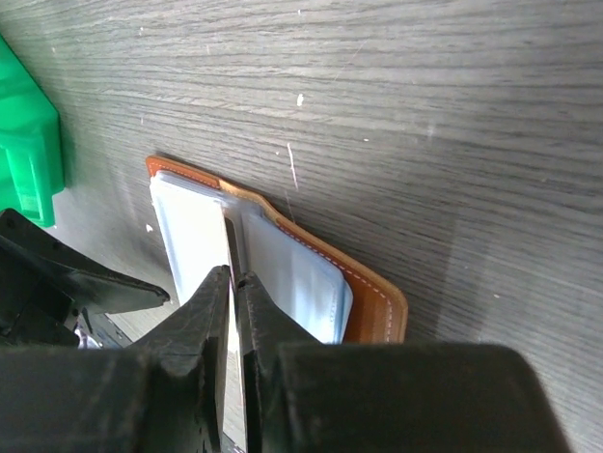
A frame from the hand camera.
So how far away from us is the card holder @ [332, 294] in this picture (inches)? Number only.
5.8
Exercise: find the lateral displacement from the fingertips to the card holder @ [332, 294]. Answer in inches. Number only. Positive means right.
+1.4
